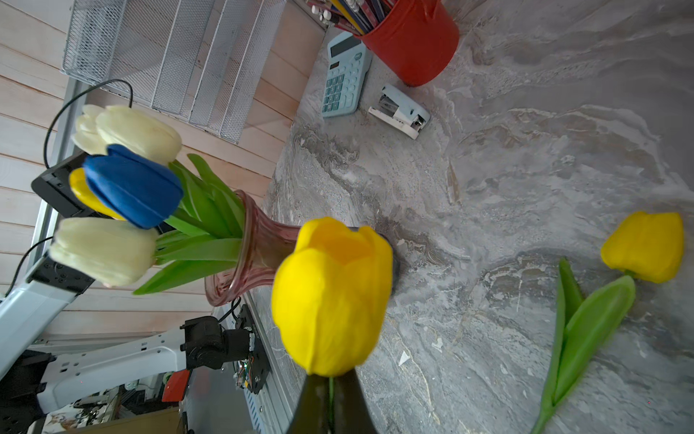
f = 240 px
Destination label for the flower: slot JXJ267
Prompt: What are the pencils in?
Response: The pencils are in a red bucket-like container.

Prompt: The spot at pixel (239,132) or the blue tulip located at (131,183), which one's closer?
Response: The blue tulip located at (131,183)

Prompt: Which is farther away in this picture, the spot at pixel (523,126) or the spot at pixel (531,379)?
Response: The spot at pixel (523,126)

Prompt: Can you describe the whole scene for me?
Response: A gripper is holding a yellow flower above a grey marbled surface, where another yellow flower with green leaves is lying. A pinkish glass vase holds white, blue and yellow flowers, and a calculator, a stapler and a red container of pencils are also on the surface. White robot arm parts, a wire mesh rack and a wall of pale horizontal boards can be seen on the left.

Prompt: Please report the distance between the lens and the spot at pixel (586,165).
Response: 8.2 in

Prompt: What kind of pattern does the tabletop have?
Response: The tabletop has a grey, marble-like pattern with swirling lighter and darker veins.

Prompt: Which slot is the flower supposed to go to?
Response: The flower is supposed to go to slot JXJ267.

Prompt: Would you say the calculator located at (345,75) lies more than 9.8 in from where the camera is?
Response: Yes

